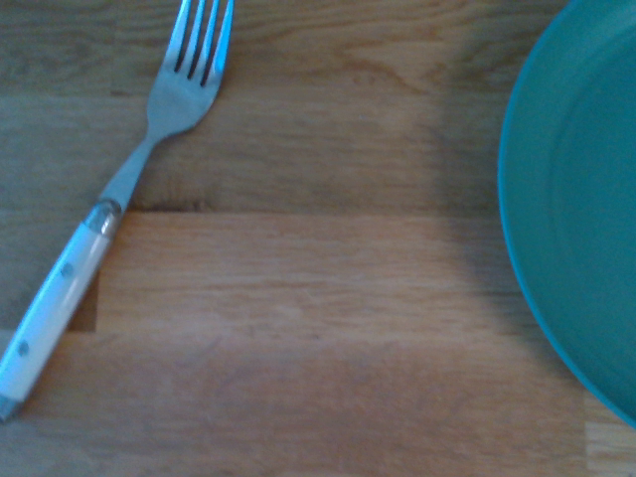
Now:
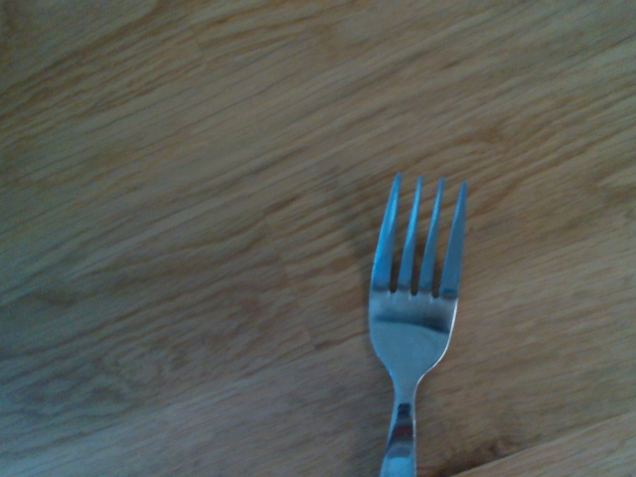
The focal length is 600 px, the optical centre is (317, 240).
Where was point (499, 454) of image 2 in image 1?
[198, 210]
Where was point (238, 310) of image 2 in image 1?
[73, 50]
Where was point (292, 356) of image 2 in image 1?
[94, 93]
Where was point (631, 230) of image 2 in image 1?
[354, 91]
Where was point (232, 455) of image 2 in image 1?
[29, 143]
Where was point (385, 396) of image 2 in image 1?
[139, 141]
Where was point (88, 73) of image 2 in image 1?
out of view
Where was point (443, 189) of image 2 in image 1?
[242, 16]
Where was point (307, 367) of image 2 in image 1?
[100, 104]
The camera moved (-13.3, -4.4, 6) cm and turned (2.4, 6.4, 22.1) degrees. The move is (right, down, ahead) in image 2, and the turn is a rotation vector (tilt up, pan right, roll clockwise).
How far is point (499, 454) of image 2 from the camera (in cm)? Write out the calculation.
In image 1: (198, 210)
Lens distortion: small
Corrected for the turn = (198, 210) rotated by (-2.4, -6.4, -22.1) degrees = (130, 295)
Parallax in x = 130 - 499 = -369 px
Pixels from centre = 130 - 317 = -187 px
Depth = (focal length * move right - pixels from centre * move ahead) / parallax = (600 * (-13.3) - (-187) * 6) / (-369) = (-7980 - (-1122)) / (-369) = -6858 / (-369) = 18.6 cm
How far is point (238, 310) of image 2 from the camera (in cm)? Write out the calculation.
In image 1: (73, 50)
Lens distortion: small
Corrected for the turn = (73, 50) rotated by (-2.4, -6.4, -22.1) degrees = (-58, 190)
Parallax in x = -58 - 238 = -296 px
Pixels from centre = -58 - 317 = -375 px
Depth = (focal length * move right - pixels from centre * move ahead) / parallax = (600 * (-13.3) - (-375) * 6) / (-296) = (-7980 - (-2250)) / (-296) = -5730 / (-296) = 19.4 cm
